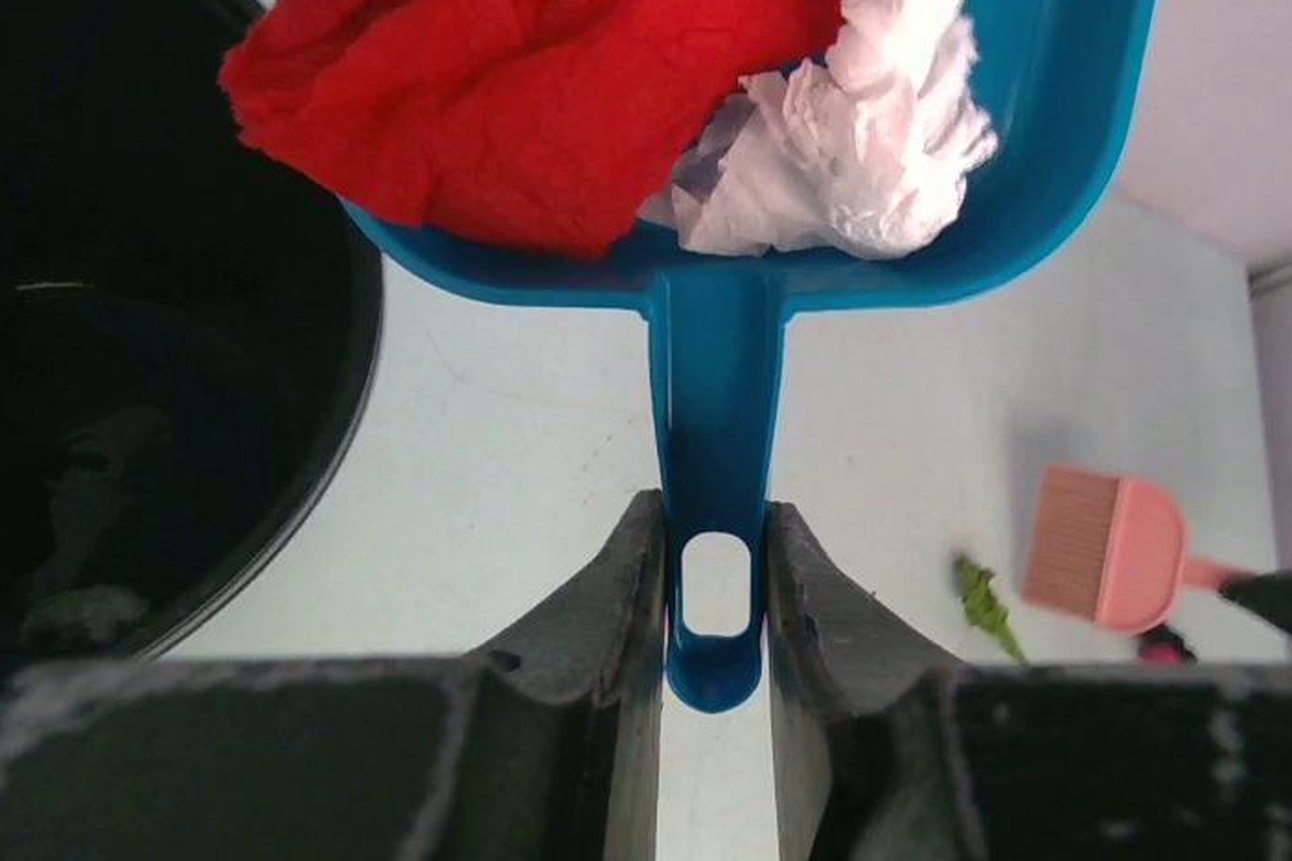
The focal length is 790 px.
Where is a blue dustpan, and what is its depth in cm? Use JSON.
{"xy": [1059, 24], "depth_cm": 12.1}
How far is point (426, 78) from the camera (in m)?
0.10
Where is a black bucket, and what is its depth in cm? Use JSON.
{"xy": [170, 289], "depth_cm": 39.5}
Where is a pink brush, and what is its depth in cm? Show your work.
Location: (1112, 565)
Edge pixels: (1128, 632), (1155, 484)
Size in the image = √((1155 − 1128)² + (632 − 484)²) = 150 px
Physical size ≈ 11.3 cm
Distance = focal length × physical size ÷ size in the image = 790 × 11.3 ÷ 150 = 59.5 cm
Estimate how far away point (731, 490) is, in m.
0.13
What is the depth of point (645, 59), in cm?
10.6
